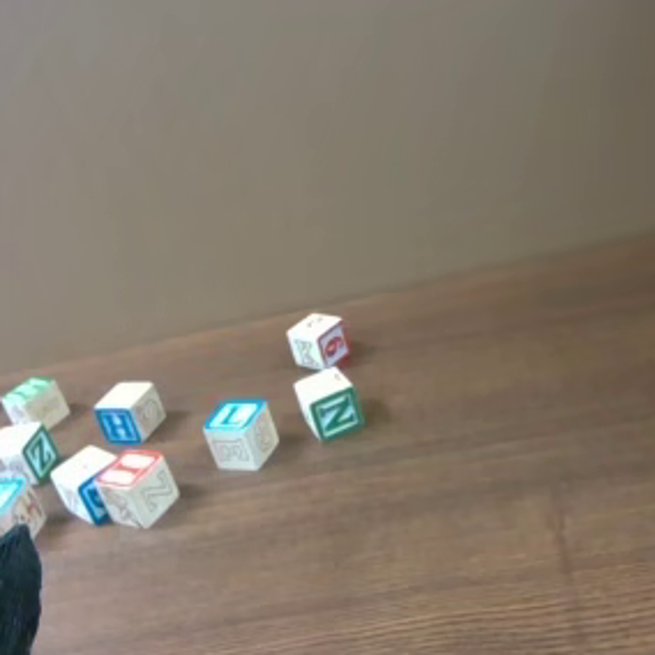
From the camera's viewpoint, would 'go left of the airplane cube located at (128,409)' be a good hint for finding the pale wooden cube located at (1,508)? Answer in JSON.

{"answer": "yes"}

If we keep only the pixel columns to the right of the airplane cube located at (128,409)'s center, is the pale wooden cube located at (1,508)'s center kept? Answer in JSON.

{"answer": "no"}

